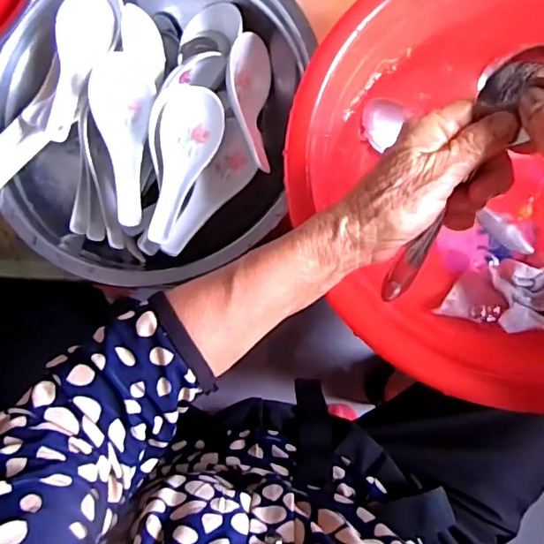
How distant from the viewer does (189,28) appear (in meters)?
0.45

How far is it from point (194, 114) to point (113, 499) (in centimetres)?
27.7

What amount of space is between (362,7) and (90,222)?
0.26 meters

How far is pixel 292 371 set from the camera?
35.50 inches

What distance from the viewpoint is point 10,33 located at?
16.80 inches

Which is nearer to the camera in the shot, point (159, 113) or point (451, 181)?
point (451, 181)

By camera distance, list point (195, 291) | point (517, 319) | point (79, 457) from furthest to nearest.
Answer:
point (517, 319), point (195, 291), point (79, 457)

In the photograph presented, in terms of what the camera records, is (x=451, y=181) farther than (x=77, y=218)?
No

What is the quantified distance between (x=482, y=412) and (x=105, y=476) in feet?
1.14

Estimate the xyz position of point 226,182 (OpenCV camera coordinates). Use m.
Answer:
(-0.036, -0.072, 0.427)

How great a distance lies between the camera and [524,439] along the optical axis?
48.3 cm

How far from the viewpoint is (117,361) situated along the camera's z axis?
11.66 inches

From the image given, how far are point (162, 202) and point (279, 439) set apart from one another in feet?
0.79

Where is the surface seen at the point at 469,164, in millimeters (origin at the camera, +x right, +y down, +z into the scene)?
(109, -59, 295)

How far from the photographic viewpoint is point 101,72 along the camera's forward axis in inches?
15.69

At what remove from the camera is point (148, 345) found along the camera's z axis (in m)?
0.30

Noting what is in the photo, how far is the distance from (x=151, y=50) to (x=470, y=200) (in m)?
0.28

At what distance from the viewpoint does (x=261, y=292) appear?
0.31 m

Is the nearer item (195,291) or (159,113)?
(195,291)

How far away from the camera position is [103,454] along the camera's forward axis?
0.29 metres

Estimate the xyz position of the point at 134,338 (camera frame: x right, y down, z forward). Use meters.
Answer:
(-0.078, 0.038, 0.304)

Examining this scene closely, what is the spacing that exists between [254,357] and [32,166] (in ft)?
1.78

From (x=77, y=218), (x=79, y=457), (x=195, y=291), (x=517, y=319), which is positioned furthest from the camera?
(x=77, y=218)
